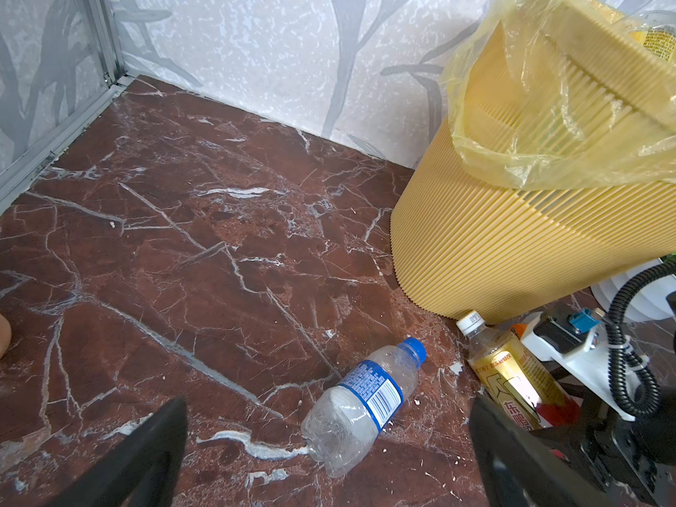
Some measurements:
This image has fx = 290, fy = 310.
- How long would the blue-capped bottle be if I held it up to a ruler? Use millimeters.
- Somewhere around 151mm.
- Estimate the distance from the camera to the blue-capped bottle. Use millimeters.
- Depth: 247mm.
